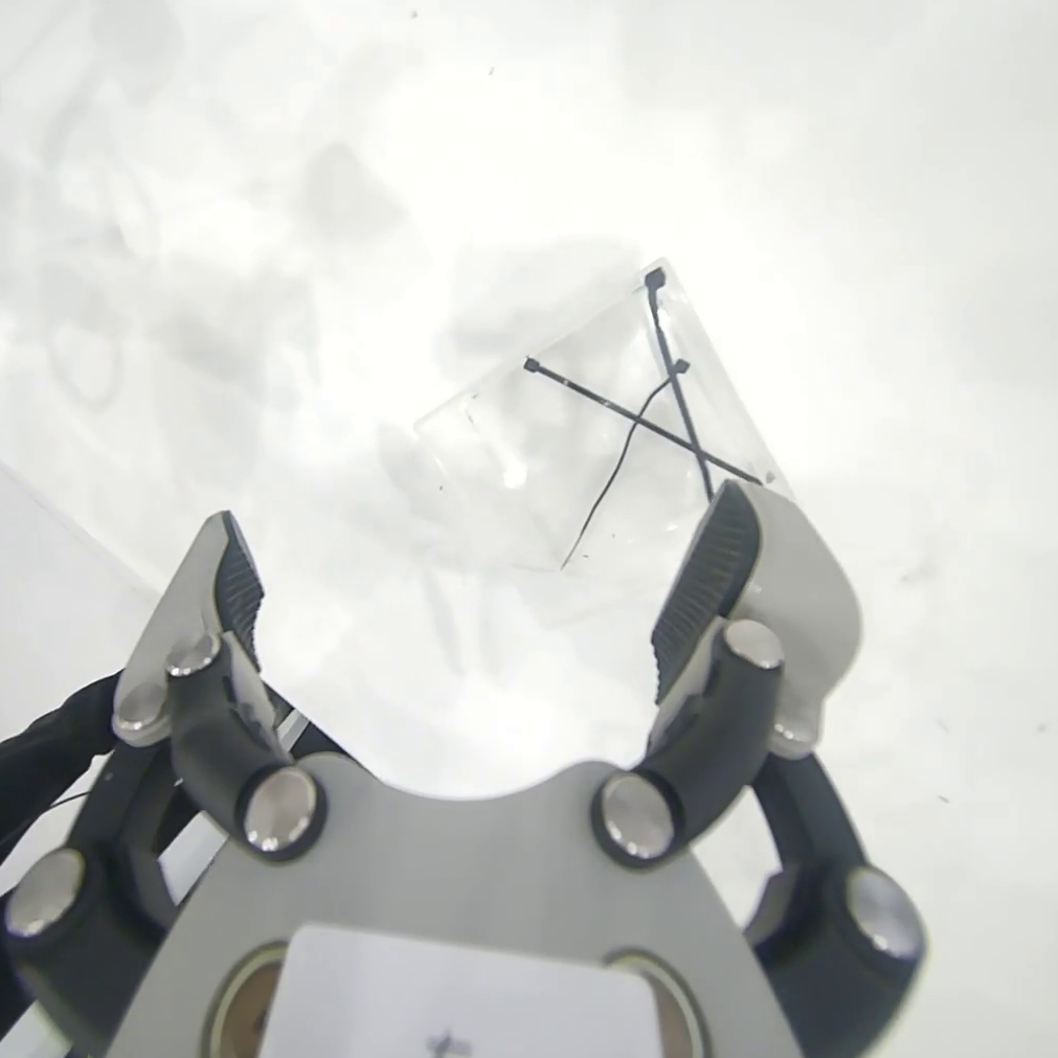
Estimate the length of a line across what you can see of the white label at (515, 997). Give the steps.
Actual size: about 3.7 cm
Endpoints: (275, 997), (653, 997)
Apparent size = 653 - 275 = 378 px
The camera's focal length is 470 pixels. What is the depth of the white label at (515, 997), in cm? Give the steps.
Distance from the camera = focal length * actual size / apparent size = 470 * 3.7 / 378 = 4.6 cm
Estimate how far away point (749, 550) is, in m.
0.079
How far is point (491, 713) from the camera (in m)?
0.246
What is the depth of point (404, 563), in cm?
23.3
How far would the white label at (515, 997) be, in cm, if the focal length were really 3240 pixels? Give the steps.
Distance from the camera = focal length * actual size / apparent size = 3240 * 3.7 / 378 = 31.7 cm
